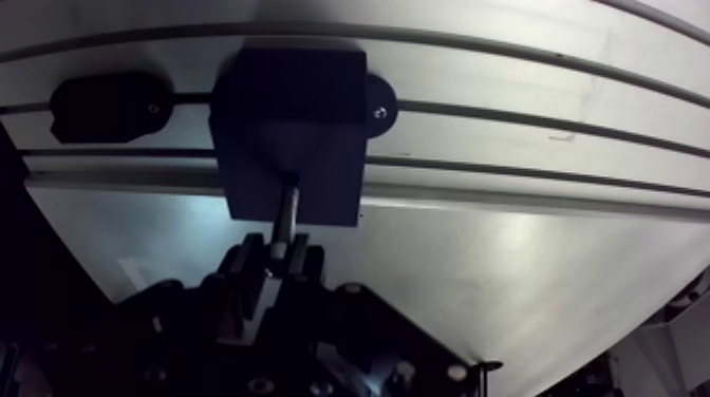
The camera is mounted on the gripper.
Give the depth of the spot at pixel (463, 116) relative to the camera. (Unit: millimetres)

around 256 millimetres

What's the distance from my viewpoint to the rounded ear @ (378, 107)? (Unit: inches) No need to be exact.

around 9 inches

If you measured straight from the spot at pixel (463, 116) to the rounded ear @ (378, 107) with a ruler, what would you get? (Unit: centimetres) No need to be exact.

around 6 centimetres

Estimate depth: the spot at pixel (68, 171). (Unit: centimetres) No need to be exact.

around 30 centimetres

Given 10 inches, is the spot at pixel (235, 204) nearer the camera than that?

yes

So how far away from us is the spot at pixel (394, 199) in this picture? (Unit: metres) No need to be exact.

around 0.31 metres

